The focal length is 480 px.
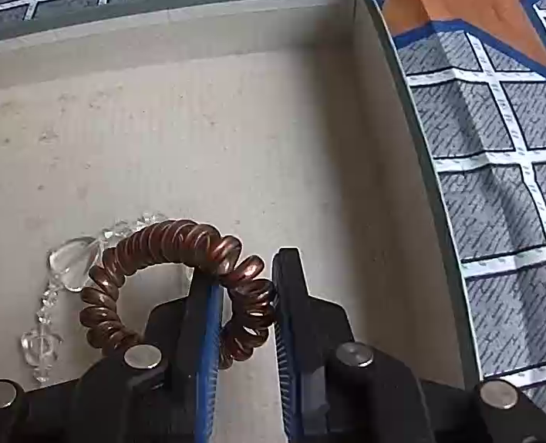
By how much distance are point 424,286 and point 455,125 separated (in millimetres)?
73

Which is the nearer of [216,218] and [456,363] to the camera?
[456,363]

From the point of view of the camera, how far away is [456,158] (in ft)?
0.537

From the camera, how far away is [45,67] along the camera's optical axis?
0.175 meters

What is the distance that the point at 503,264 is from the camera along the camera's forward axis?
0.483 ft

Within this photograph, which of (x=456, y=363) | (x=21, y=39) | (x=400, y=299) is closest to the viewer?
(x=456, y=363)

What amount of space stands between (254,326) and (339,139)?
8.0cm

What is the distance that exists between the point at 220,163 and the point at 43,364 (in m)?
0.092

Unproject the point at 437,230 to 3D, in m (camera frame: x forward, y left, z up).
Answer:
(0.119, -0.043, -0.003)

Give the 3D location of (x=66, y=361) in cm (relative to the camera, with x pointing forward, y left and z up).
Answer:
(13.7, 6.4, -4.7)

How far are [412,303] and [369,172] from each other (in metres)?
0.050

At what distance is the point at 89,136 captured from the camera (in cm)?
17.1

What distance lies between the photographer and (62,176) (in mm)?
165

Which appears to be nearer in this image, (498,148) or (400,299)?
(400,299)

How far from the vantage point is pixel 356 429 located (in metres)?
0.069

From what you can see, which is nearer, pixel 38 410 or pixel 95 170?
pixel 38 410

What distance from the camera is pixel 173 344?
3.32 inches

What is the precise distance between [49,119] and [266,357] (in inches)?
4.94

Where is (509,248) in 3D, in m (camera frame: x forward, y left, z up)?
(0.149, -0.081, -0.012)

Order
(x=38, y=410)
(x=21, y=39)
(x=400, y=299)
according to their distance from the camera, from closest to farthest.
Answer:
1. (x=38, y=410)
2. (x=400, y=299)
3. (x=21, y=39)

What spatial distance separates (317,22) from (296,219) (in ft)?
0.251

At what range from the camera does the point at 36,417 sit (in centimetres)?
6.7

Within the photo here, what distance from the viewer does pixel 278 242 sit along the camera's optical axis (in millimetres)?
153
